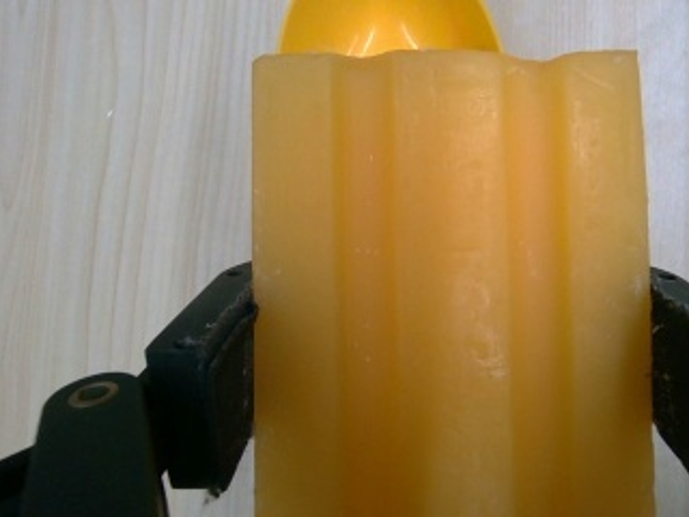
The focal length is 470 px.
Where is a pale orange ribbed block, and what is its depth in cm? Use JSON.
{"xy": [451, 261], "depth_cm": 7.5}
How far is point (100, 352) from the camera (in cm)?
21.9
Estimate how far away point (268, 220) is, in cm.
7.9
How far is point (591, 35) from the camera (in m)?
0.20
